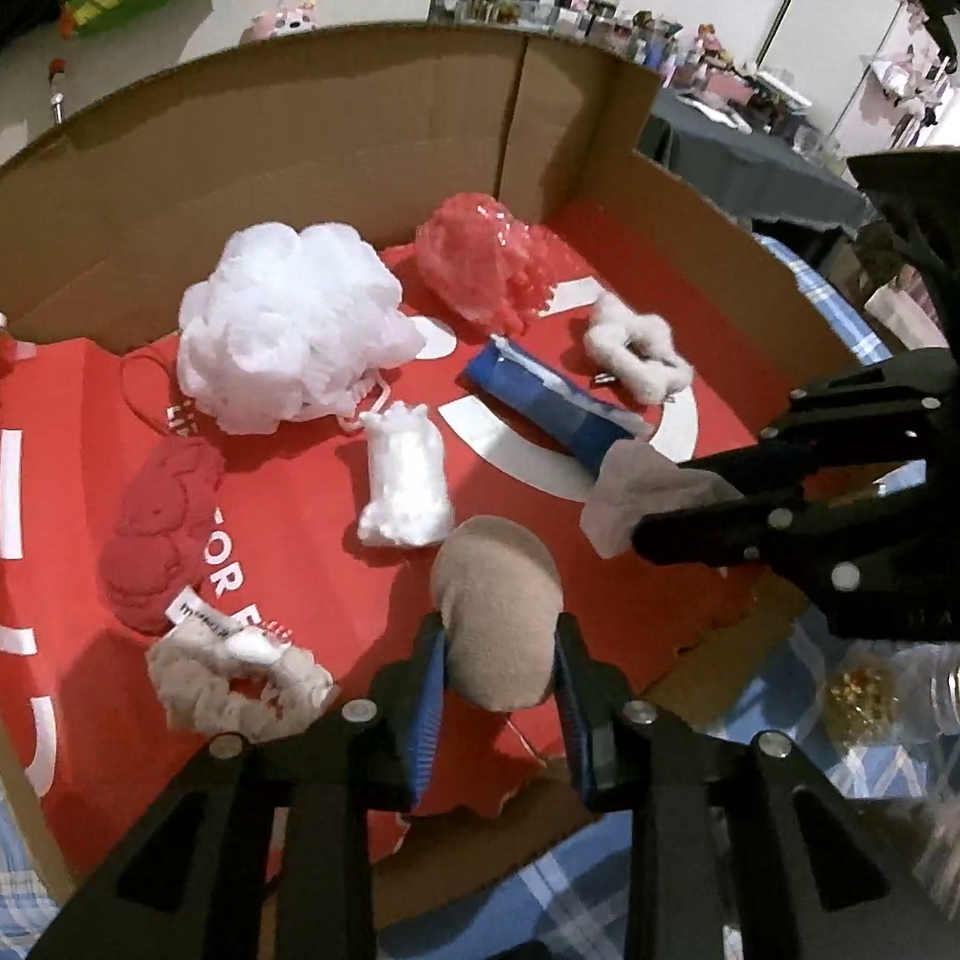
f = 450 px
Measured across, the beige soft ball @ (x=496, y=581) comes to 1.2 in.
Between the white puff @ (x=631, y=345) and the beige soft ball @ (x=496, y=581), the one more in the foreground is the beige soft ball.
